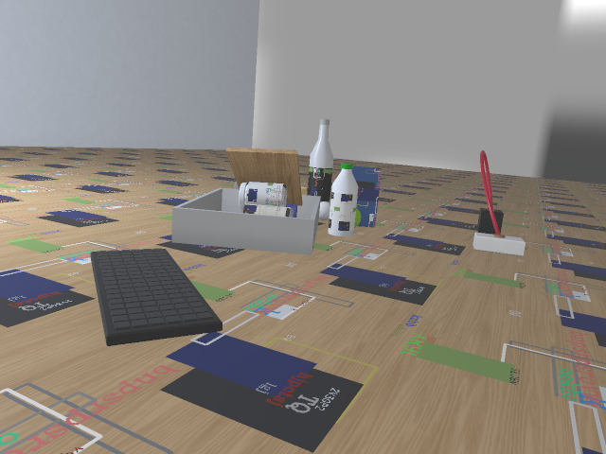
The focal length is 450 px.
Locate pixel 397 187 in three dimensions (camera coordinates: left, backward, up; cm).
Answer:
(-53.6, -257.2, 22.4)

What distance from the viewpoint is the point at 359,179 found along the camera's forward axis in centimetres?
128.4

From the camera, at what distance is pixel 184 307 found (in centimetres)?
57.4

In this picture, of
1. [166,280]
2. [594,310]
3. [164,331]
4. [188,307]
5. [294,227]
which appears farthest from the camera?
[294,227]

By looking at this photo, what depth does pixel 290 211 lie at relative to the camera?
109.2 cm

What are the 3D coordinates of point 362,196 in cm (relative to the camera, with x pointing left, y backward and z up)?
(-16.9, -129.3, 8.8)

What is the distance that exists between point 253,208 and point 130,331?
2.029ft

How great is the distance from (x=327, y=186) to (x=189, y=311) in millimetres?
934

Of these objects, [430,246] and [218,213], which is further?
[430,246]

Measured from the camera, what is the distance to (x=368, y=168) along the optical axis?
127.7 centimetres

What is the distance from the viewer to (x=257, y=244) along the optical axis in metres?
0.951

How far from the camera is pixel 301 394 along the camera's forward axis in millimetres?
430

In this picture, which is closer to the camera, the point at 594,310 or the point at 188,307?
the point at 188,307

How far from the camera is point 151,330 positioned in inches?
20.18

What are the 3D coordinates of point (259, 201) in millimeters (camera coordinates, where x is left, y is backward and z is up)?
(108, -1130, 63)

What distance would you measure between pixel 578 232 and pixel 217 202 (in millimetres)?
1184

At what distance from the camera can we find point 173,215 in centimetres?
95.2

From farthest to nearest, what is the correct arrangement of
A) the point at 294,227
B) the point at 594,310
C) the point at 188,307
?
the point at 294,227
the point at 594,310
the point at 188,307

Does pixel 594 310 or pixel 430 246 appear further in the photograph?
pixel 430 246

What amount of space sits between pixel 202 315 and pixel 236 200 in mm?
805

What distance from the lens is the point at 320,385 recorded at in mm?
450

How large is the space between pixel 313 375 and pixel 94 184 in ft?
5.077

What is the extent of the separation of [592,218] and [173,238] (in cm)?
176.2
